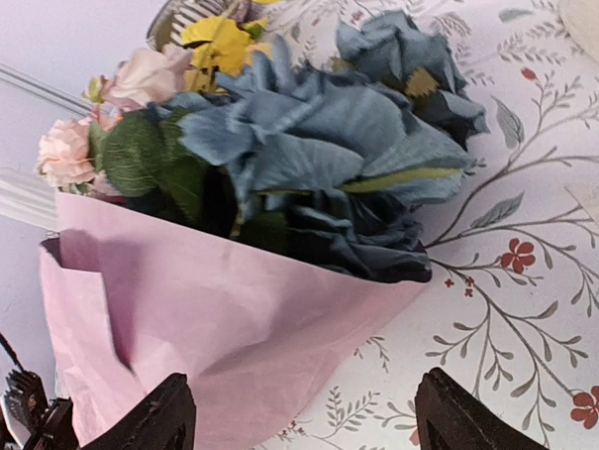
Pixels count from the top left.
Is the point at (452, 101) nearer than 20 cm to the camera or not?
Yep
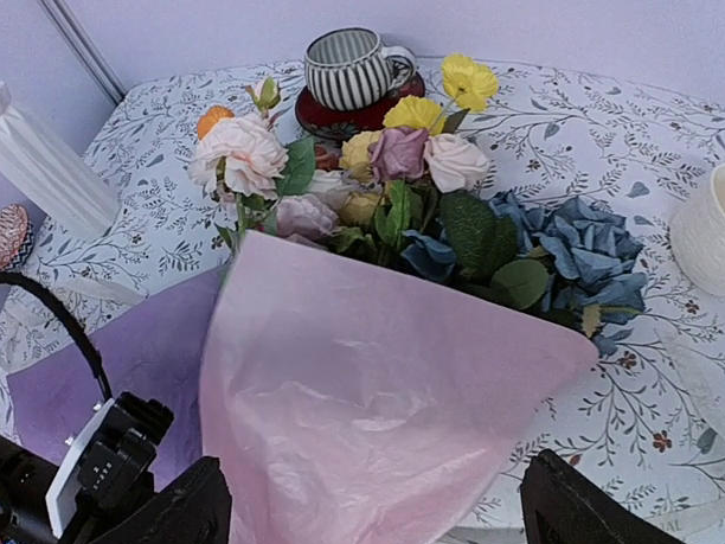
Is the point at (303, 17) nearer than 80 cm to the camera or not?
Yep
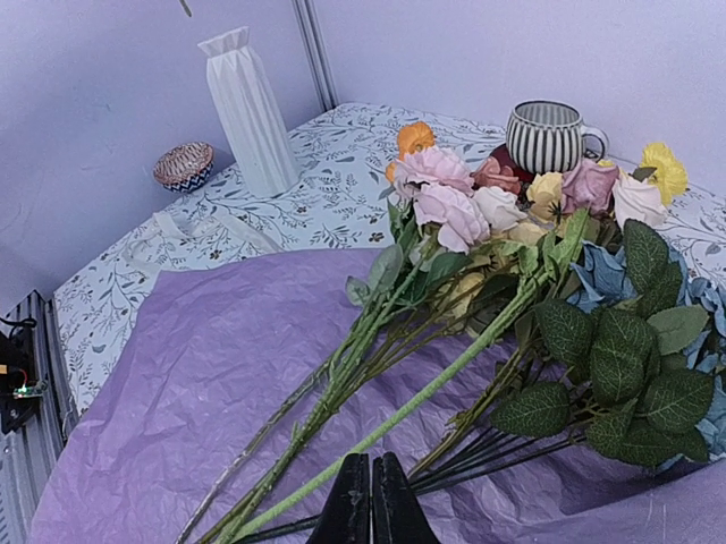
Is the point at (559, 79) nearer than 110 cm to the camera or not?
Yep
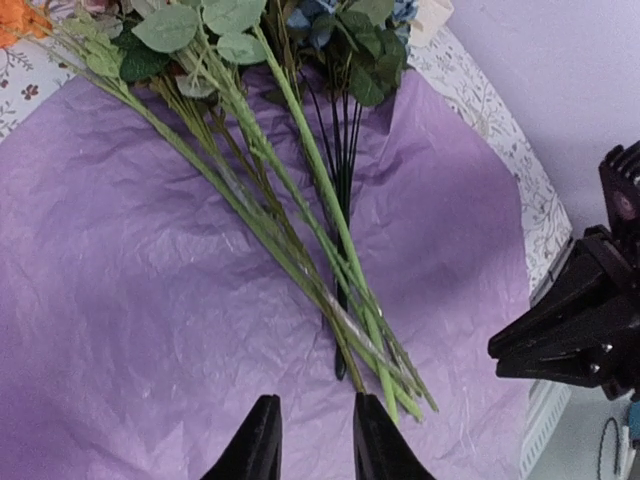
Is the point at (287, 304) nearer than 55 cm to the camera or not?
Yep
